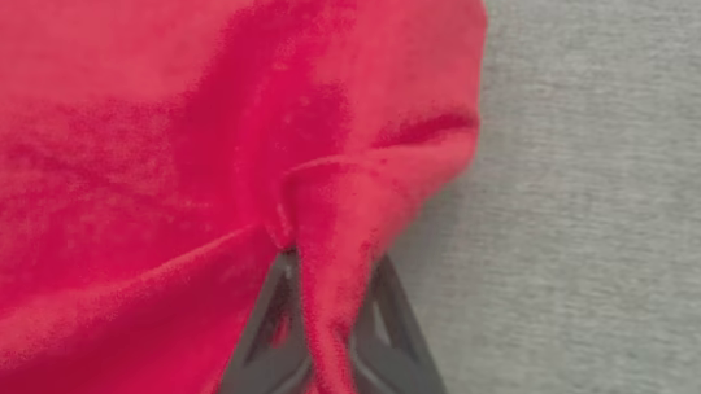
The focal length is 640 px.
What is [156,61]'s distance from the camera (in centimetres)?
13.6

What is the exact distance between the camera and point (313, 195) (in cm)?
10.3

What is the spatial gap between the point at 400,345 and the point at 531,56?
0.094 metres

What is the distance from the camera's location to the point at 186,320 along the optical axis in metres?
0.110

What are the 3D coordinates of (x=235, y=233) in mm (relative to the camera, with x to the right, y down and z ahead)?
(-21, 7, 115)

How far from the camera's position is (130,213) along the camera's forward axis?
12.5 centimetres

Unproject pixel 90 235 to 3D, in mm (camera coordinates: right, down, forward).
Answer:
(-51, 8, 123)

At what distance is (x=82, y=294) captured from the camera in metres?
0.113

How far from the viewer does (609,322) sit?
0.111 m

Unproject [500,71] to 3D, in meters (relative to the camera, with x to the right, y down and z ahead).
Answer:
(0.034, -0.029, 0.150)

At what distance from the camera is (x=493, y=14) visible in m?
0.163

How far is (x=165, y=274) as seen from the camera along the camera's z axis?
0.110 m

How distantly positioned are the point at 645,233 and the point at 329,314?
0.067m

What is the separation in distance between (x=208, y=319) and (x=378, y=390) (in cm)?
4.5

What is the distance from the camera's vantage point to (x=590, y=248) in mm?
120
